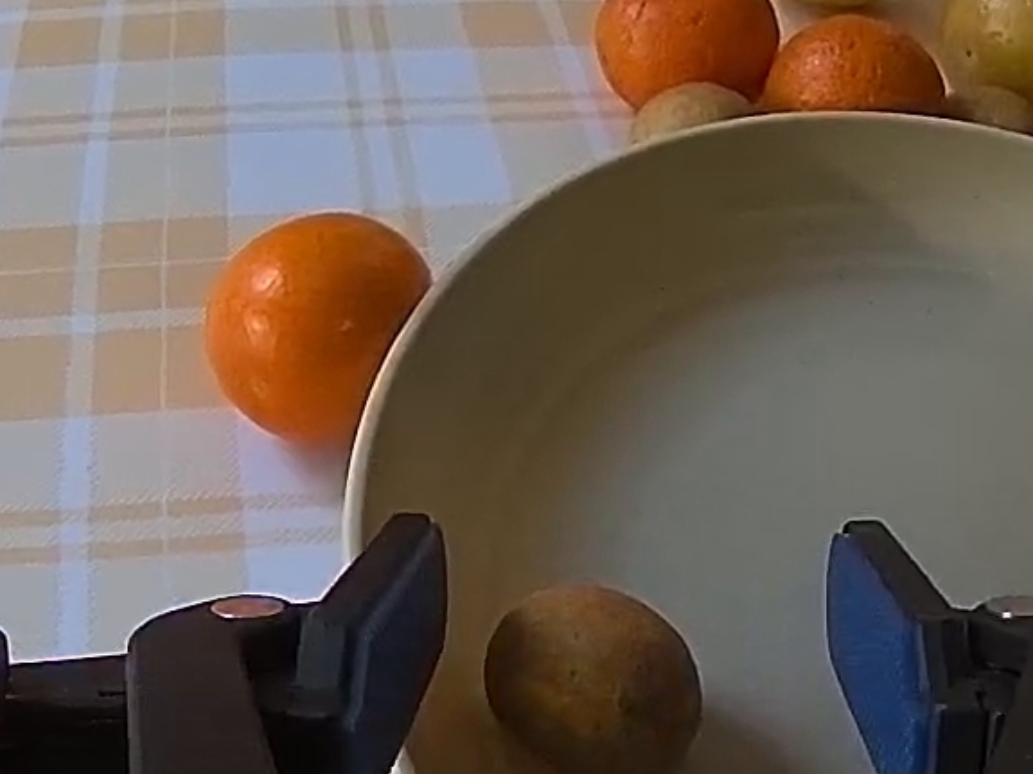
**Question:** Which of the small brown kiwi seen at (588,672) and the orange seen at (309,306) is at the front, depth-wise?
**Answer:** The small brown kiwi

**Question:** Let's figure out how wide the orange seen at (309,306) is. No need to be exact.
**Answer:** 3 cm

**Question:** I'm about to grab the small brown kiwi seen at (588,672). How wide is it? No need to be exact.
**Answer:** 3 cm

